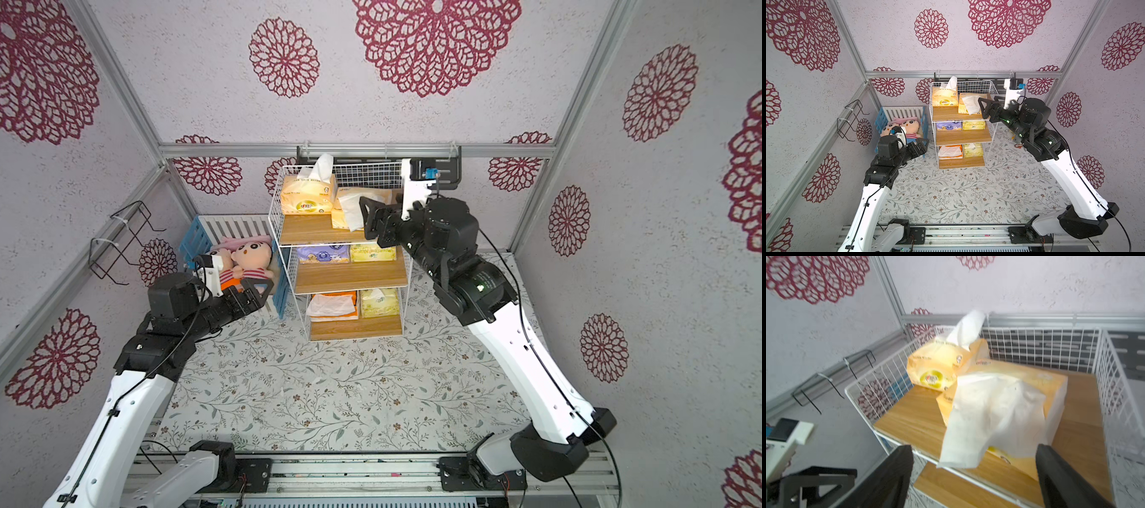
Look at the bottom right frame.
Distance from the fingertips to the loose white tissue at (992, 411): 0.065 m.
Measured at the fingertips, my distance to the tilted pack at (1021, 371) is 0.121 m.
